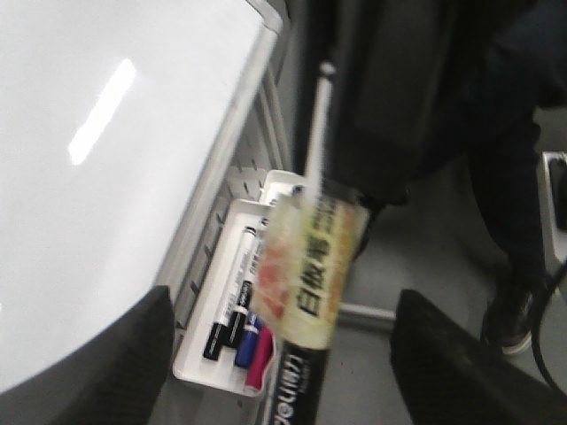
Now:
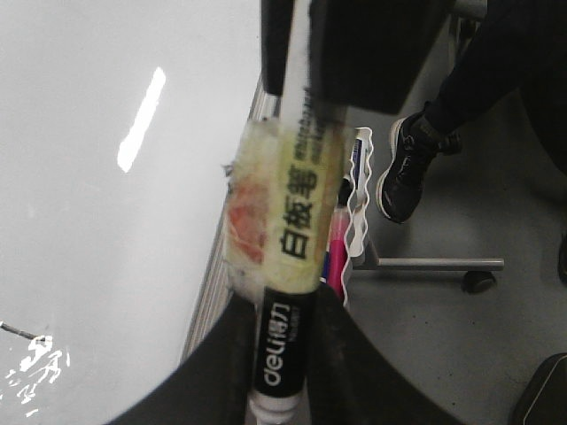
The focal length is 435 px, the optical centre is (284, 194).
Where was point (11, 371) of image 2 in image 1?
out of view
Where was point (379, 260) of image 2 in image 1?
hidden
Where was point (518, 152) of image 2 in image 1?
[460, 216]
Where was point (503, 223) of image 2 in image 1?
[437, 282]
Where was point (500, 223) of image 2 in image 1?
[435, 281]
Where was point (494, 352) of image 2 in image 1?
hidden
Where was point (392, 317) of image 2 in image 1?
hidden
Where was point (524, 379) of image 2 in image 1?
out of view
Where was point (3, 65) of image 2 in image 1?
out of view
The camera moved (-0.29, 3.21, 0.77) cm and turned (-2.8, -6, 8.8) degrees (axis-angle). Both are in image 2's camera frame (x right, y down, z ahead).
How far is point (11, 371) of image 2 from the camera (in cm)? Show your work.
Same point in image 1: out of view, so can't triangulate
Estimated depth ≈ 19.4 cm
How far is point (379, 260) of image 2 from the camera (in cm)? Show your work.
Same point in image 1: hidden, so can't triangulate
Estimated depth ≈ 123.1 cm
